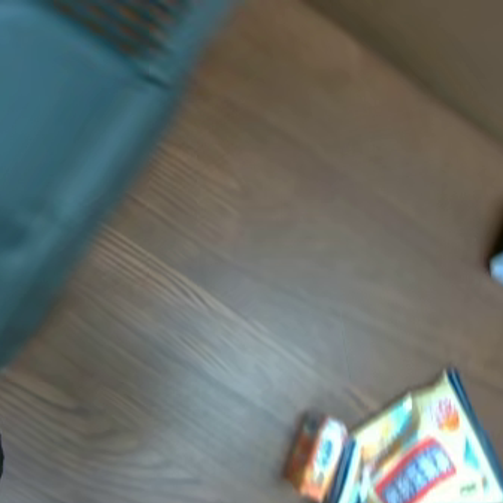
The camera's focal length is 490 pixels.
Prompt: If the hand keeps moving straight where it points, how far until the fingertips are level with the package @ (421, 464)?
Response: 27.2 centimetres

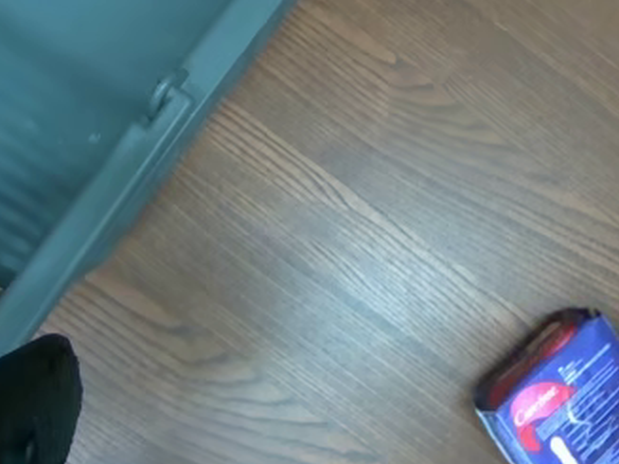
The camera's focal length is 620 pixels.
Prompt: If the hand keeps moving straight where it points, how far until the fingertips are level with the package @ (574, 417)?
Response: 26.5 centimetres

